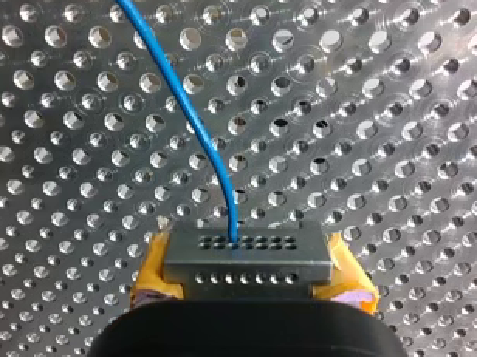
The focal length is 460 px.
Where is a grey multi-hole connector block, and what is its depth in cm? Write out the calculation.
Location: (268, 266)
Endpoints: (164, 260), (330, 260)
Size in the image = 330 − 164 = 166 px
Physical size ≈ 4.0 cm
Distance = focal length × physical size ÷ size in the image = 460 × 4.0 ÷ 166 = 11.1 cm
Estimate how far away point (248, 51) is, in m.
0.202
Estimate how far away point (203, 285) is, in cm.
11.5
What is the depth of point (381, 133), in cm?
21.7
